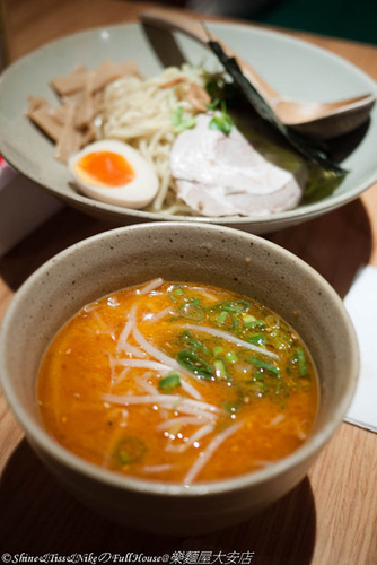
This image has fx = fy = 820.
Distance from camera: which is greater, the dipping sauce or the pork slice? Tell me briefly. The pork slice sits farther back.
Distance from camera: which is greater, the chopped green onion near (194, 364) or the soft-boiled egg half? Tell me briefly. The soft-boiled egg half sits farther back.
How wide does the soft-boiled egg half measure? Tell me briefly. It measures about 3.5 centimeters.
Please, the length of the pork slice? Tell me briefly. I'd say 7.9 centimeters.
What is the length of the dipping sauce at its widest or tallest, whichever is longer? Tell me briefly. Looks like 11.5 centimeters.
